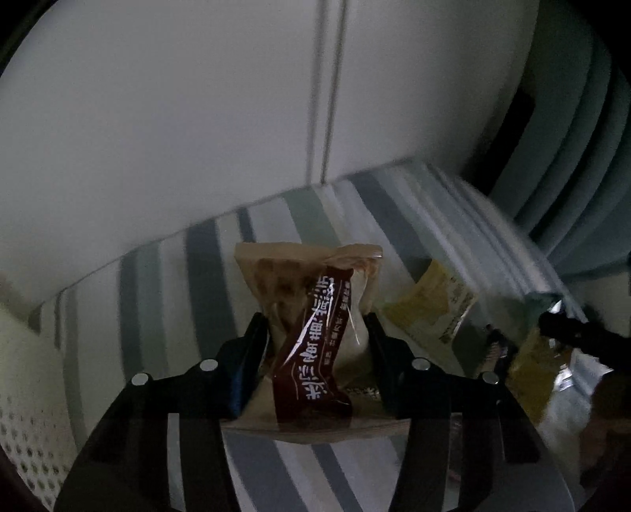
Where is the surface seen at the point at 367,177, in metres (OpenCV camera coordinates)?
(0.058, -0.091, 0.259)

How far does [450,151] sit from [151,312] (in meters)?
0.434

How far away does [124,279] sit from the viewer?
0.533 ft

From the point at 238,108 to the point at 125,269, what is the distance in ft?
0.537

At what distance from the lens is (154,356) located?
0.138m

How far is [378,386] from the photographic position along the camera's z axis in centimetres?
8.2

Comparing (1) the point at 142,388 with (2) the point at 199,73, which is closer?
(1) the point at 142,388

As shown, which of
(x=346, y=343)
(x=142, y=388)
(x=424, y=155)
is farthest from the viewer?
(x=424, y=155)

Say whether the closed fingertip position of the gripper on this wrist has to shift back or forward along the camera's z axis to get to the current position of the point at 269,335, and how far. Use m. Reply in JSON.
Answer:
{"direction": "back", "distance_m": 0.026}

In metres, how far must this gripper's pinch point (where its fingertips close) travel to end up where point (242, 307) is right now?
0.064

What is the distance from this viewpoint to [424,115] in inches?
9.08

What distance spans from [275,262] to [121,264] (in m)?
0.172

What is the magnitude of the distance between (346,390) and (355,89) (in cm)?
21.5

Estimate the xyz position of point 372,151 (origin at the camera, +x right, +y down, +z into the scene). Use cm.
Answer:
(6.3, -11.9, 24.4)

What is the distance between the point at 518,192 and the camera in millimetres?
296

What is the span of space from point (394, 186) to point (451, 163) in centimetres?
18.5

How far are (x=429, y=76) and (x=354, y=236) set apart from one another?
197 mm

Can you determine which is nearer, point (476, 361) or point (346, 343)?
point (346, 343)

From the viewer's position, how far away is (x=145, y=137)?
117 mm

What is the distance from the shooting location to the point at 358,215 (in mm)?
226

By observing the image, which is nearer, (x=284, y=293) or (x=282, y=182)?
(x=284, y=293)

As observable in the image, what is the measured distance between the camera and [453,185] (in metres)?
0.282

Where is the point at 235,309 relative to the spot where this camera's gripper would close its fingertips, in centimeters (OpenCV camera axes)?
(-5.7, 0.1, 3.6)

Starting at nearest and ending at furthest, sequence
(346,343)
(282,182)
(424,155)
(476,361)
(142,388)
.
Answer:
1. (142,388)
2. (346,343)
3. (476,361)
4. (282,182)
5. (424,155)

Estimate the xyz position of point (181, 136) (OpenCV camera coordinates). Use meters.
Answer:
(-0.092, -0.084, 0.133)

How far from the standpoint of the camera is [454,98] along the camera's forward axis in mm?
224

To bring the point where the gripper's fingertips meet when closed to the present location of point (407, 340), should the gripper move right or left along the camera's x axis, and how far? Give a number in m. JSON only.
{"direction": "right", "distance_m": 0.069}
